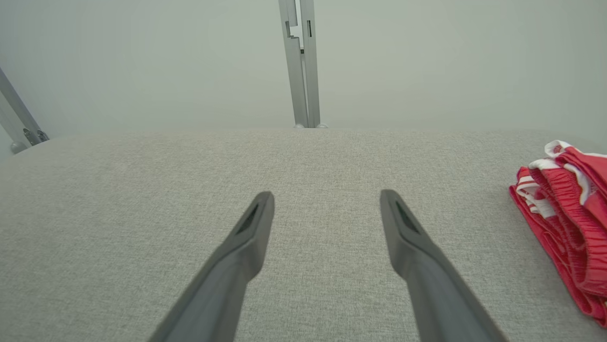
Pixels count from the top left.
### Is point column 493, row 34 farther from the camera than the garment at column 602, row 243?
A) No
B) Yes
B

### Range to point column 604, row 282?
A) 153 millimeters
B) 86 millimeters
A

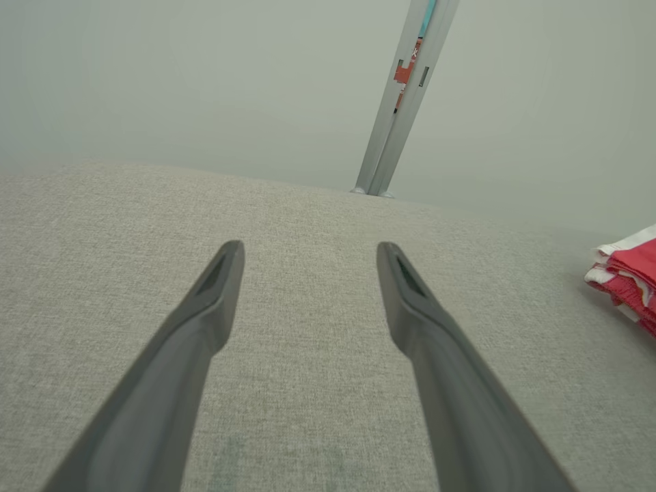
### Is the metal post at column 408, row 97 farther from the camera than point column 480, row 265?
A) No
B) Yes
B

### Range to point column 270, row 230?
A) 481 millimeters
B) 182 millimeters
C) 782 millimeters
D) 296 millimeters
D

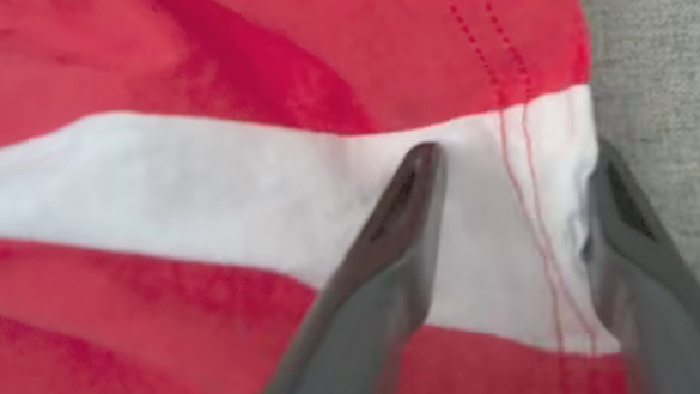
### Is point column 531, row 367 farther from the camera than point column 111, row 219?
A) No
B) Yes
A

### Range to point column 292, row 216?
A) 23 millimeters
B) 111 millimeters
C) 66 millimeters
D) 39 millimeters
B

